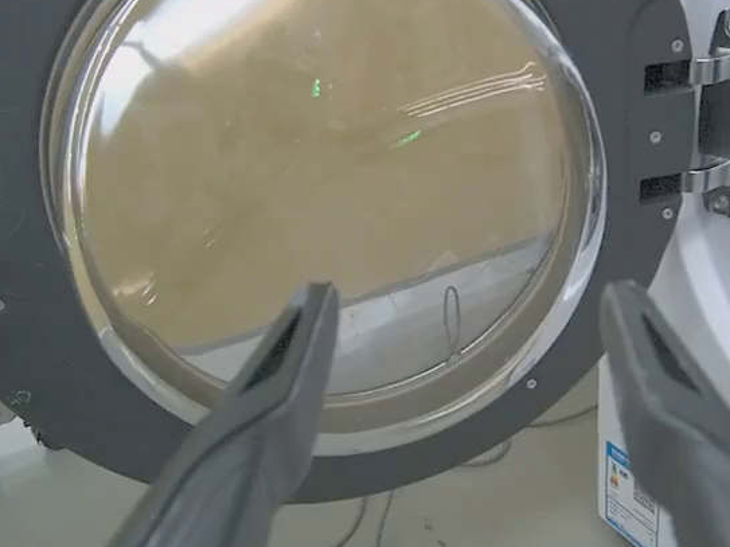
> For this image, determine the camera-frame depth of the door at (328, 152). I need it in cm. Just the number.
35.9
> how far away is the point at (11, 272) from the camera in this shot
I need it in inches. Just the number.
15.1
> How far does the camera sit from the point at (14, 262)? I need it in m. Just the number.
0.382
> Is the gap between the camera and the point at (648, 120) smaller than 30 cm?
no
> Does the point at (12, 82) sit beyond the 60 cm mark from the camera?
no
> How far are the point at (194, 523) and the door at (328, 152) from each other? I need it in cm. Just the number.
30.0
